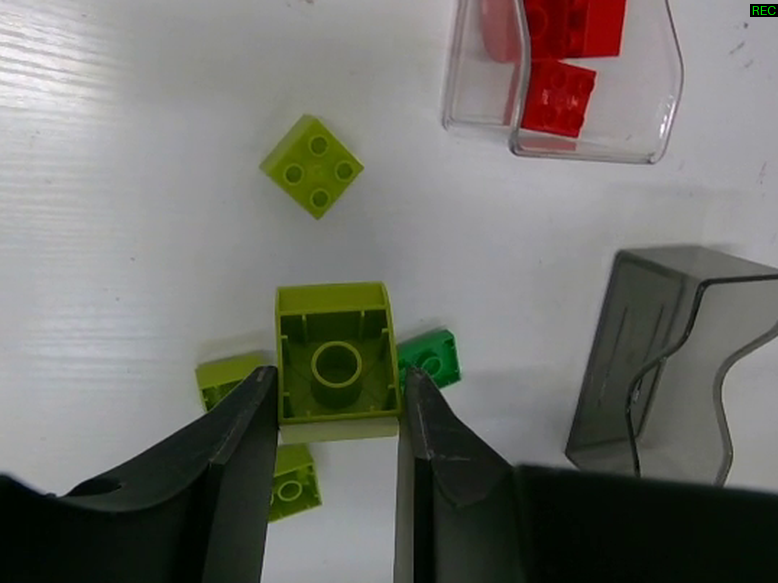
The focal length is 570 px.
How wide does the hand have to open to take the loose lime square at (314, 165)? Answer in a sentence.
The loose lime square at (314, 165) is approximately 3.4 cm in width.
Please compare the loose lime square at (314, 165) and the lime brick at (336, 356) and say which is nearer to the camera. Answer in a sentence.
Between the lime brick at (336, 356) and the loose lime square at (314, 165), the nearer to the camera turns out to be the lime brick.
